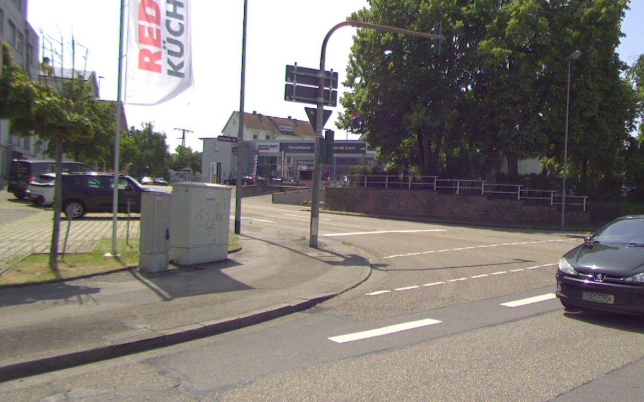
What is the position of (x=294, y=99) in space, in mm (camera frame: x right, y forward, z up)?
(-712, 14330, 2625)

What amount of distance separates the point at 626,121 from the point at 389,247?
1032 inches

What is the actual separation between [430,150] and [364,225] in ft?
54.0

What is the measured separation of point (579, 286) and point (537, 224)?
24.7 metres

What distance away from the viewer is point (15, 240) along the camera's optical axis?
1287 cm

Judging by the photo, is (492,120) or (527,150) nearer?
(527,150)

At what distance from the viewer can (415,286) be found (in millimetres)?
9104

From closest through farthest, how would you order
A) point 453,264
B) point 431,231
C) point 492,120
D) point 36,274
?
point 36,274 → point 453,264 → point 431,231 → point 492,120

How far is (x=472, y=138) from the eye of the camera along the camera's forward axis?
39048 millimetres

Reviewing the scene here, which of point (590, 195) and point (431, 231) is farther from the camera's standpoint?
point (590, 195)

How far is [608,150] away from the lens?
3930 cm

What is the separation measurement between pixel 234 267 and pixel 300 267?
1.42 meters

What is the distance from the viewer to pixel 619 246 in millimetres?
6757

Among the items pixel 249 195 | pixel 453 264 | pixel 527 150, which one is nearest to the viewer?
pixel 453 264

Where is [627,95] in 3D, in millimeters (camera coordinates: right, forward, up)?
(19961, 32345, 6614)

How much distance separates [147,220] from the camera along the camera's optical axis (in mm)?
9781

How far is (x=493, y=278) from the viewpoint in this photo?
394 inches

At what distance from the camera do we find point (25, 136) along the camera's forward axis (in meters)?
9.17

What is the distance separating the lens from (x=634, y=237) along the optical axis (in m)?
8.36

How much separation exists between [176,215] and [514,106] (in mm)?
26347

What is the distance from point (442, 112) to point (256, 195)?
25.6m

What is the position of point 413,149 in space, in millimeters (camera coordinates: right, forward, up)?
(7727, 43402, 4153)
